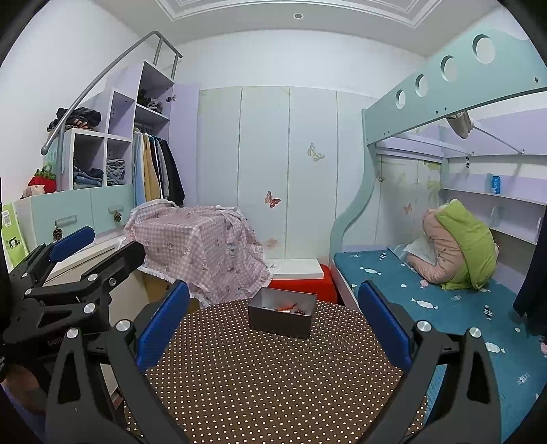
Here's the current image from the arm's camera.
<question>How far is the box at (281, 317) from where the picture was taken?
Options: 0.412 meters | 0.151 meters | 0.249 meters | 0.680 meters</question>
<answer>0.412 meters</answer>
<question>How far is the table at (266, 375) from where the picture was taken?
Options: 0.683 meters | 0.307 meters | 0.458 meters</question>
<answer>0.307 meters</answer>
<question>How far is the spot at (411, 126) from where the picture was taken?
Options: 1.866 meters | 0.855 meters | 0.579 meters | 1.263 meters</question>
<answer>0.855 meters</answer>
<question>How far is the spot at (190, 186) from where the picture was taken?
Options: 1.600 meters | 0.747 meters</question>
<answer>1.600 meters</answer>
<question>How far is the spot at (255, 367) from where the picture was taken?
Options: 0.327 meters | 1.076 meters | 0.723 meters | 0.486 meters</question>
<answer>0.327 meters</answer>
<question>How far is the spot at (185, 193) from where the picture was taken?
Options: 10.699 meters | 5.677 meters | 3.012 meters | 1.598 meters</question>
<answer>1.598 meters</answer>
